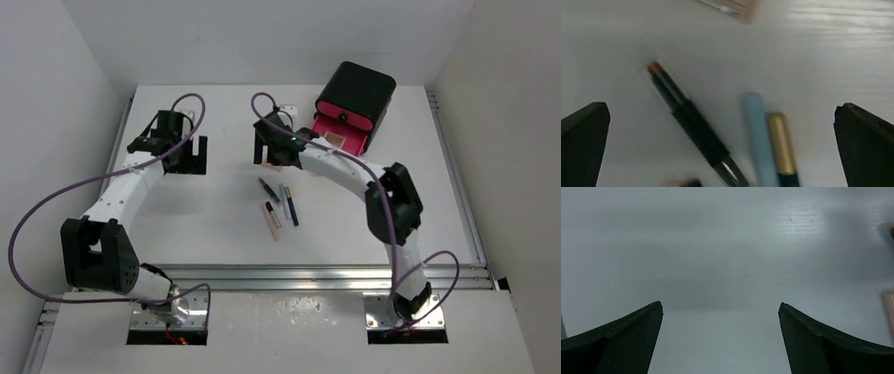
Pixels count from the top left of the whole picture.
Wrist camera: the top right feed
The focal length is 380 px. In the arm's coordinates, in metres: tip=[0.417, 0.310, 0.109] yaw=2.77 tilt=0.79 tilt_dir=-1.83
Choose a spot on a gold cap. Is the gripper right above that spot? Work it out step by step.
Gold cap: at (782, 144)
Where the gripper would land: (741, 73)
Error right in the picture ≈ 0.028 m
Error up in the picture ≈ -0.047 m
Picture right, in the arm's axes = (cos(yaw), sin(yaw)) = (cos(2.77), sin(2.77)) = (-0.932, 0.363)
Picture up, in the arm's axes = (-sin(yaw), cos(yaw)) = (-0.363, -0.932)
Move = error right * picture right + error up * picture up = 0.028 * (-0.932, 0.363) + (-0.047) * (-0.363, -0.932) = (-0.009, 0.054) m
New position = tip + move = (0.417, 0.310) + (-0.009, 0.054) = (0.408, 0.364) m
Distance to move = sqrt((-0.009)^2 + 0.054^2) = 0.055 m
Lined up (within 0.02 m)? 0.055 >= 0.02, so no
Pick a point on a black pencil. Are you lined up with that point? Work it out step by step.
Black pencil: at (698, 128)
Where the gripper would land: (741, 73)
Error right in the picture ≈ -0.029 m
Error up in the picture ≈ -0.036 m
Picture right, in the arm's axes = (cos(yaw), sin(yaw)) = (cos(2.77), sin(2.77)) = (-0.932, 0.363)
Picture up, in the arm's axes = (-sin(yaw), cos(yaw)) = (-0.363, -0.932)
Move = error right * picture right + error up * picture up = -0.029 * (-0.932, 0.363) + (-0.036) * (-0.363, -0.932) = (0.040, 0.023) m
New position = tip + move = (0.417, 0.310) + (0.040, 0.023) = (0.457, 0.333) m
Distance to move = sqrt(0.040^2 + 0.023^2) = 0.046 m
Lined up (within 0.02 m)? 0.046 >= 0.02, so no
